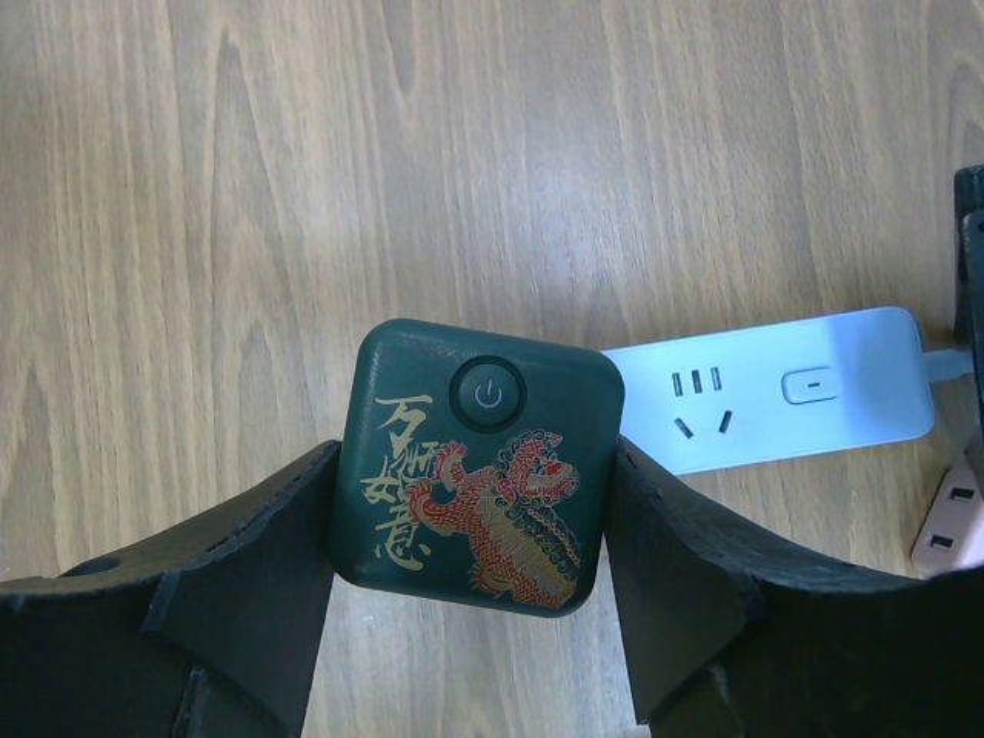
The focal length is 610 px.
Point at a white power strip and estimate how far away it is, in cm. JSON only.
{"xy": [835, 383], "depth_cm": 19.4}
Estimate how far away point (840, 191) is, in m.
0.227
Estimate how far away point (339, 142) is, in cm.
24.1
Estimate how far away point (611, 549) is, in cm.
13.4
